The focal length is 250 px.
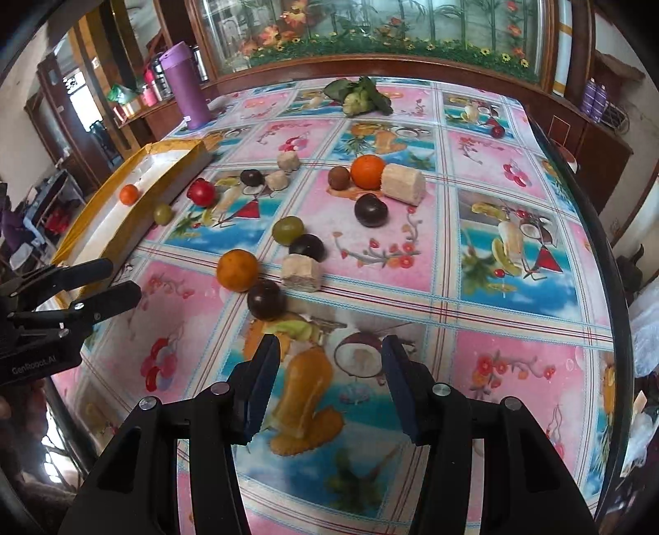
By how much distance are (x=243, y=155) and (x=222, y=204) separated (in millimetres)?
106

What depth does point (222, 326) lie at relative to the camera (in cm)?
17.2

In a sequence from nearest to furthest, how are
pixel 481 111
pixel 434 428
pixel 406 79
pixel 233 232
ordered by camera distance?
pixel 434 428
pixel 233 232
pixel 481 111
pixel 406 79

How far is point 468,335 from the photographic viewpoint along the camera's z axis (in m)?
0.14

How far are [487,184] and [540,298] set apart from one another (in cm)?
13.8

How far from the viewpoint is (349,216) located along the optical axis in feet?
0.70

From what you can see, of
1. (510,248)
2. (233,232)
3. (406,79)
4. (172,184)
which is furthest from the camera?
(406,79)

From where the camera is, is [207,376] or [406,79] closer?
[207,376]

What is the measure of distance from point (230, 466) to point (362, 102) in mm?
420

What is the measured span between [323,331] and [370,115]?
13.42 inches

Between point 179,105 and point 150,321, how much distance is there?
50.3cm

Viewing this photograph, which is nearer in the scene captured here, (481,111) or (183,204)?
(183,204)

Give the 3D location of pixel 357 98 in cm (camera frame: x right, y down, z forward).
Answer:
(4.5, -26.7, 31.3)

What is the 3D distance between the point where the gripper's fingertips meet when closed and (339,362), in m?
0.03

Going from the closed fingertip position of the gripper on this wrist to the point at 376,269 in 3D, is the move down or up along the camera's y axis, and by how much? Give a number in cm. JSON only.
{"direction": "up", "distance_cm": 4.0}

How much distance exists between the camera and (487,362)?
0.13 meters

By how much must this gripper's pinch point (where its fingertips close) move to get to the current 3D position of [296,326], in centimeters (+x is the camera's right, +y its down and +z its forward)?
(-2.2, -0.2, 3.7)

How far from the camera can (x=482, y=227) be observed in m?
0.19

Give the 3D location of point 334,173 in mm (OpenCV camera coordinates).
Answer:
(6, -94, 223)

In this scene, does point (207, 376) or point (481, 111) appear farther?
point (481, 111)

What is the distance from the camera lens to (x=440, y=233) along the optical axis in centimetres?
19.3

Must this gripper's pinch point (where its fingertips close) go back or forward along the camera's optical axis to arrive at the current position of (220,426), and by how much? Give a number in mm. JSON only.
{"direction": "back", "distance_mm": 70}

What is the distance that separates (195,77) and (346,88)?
0.35 m

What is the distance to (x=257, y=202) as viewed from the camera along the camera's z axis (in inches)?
9.58

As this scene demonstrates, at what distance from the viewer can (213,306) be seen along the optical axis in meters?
0.18

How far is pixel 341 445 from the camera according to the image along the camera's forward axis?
4.67 inches

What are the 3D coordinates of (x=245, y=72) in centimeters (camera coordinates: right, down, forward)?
(-45.2, -111.6, 100.6)
